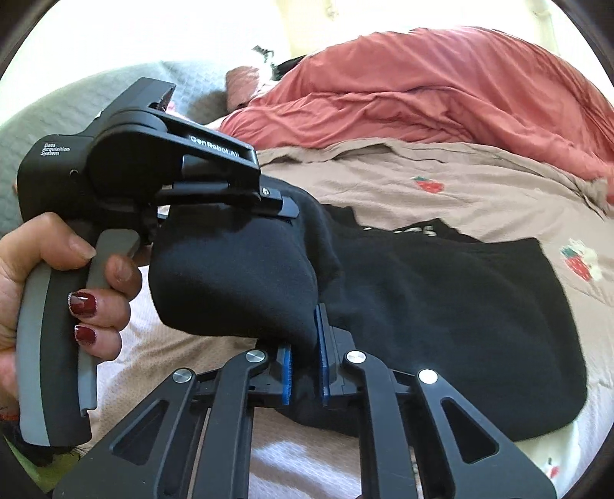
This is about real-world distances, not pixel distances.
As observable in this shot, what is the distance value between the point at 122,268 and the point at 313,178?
39.5 cm

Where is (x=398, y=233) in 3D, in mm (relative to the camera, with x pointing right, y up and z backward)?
(108, 22, -255)

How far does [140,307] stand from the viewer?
0.25 m

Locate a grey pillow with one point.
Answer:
[77, 100]

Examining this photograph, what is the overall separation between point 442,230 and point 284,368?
0.847 feet

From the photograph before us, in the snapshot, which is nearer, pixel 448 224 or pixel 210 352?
pixel 210 352

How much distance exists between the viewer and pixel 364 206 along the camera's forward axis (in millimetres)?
321

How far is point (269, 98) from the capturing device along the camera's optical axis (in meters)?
0.70

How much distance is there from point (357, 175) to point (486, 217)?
24.1 centimetres

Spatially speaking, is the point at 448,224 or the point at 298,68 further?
the point at 298,68

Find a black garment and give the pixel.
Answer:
(442, 306)

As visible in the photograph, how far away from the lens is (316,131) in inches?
19.82

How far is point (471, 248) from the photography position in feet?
0.71

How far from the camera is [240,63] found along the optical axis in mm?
1112

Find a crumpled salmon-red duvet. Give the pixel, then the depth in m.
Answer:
[423, 100], 0.422 m

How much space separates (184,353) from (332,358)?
17.7 centimetres

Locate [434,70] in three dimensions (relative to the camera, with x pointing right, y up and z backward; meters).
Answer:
(0.310, 0.436, -0.370)

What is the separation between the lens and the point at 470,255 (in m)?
0.20

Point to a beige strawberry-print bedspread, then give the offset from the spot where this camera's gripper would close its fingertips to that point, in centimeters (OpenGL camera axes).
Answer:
[442,184], offset (22.4, 14.8, -19.8)

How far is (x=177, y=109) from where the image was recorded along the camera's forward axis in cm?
77.9

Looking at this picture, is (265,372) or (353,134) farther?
(353,134)
